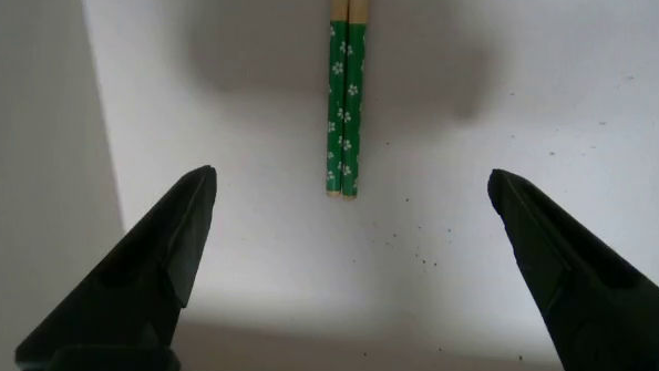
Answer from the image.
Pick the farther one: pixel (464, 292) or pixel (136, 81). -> pixel (464, 292)
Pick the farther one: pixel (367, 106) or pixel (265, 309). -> pixel (265, 309)
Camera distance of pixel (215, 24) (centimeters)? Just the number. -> 14.5
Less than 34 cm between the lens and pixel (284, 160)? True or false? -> True
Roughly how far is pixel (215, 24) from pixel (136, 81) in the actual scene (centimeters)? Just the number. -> 4.6
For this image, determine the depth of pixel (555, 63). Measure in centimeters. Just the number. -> 13.7
